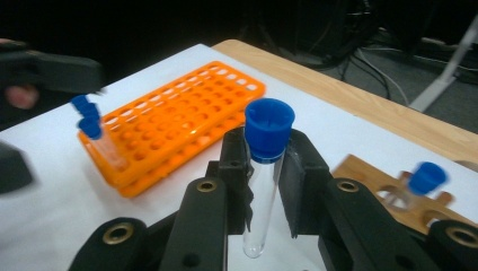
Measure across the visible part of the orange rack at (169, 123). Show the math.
Physical size ≈ 23.9 cm
Opposite edges: (99, 169), (245, 74)
Size in pixels = √((245 - 99)² + (169 - 74)²) = 174 px
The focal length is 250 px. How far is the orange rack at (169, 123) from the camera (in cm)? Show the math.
Distance from the camera = focal length · physical size / size in pixels = 250 · 23.9 / 174 = 34.3 cm
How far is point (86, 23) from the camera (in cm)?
86.5
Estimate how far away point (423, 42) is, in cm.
176.1
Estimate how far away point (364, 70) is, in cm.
158.7
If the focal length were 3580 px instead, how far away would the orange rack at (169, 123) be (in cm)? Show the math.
Distance from the camera = focal length · physical size / size in pixels = 3580 · 23.9 / 174 = 491.7 cm
